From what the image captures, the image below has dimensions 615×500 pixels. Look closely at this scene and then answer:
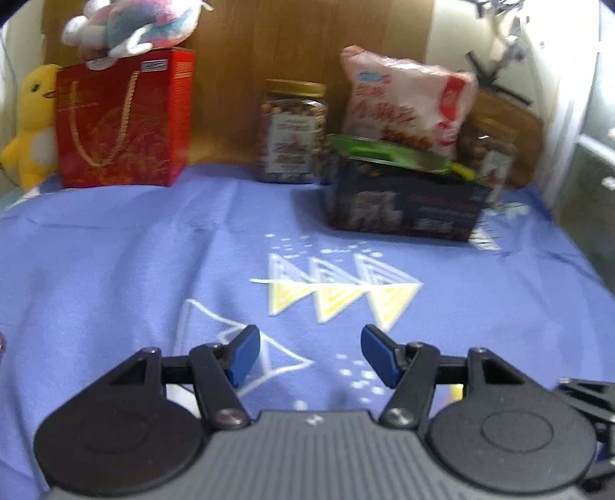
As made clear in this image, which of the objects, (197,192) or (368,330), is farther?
(197,192)

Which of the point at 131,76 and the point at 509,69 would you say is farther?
the point at 509,69

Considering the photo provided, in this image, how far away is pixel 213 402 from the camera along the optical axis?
0.209ft

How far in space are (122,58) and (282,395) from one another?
0.409 m

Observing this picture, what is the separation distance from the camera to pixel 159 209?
0.940 ft

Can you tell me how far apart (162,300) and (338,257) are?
0.161 m

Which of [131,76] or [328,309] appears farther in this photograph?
[131,76]

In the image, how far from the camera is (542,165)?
527 mm

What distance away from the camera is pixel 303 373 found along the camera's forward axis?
0.168 m

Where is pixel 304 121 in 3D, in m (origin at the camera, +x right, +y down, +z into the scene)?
(-0.014, -0.198, 0.364)

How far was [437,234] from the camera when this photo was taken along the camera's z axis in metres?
0.336

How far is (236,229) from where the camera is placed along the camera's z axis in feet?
0.909

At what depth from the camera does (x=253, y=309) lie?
20.0cm

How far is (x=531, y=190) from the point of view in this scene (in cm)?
54.4

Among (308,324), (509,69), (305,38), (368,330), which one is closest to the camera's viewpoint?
(368,330)

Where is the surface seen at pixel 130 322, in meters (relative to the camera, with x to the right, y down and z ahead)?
(-0.129, 0.041, 0.167)

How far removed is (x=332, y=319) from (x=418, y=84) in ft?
1.283

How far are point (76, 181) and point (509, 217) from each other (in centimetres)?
72.7

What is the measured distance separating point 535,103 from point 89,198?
87.7 cm

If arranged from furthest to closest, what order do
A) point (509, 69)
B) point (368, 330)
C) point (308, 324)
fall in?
point (509, 69), point (308, 324), point (368, 330)

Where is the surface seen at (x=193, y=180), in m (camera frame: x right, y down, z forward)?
(-0.170, -0.117, 0.362)

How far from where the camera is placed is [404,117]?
389mm

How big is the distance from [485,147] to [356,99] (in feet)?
0.791
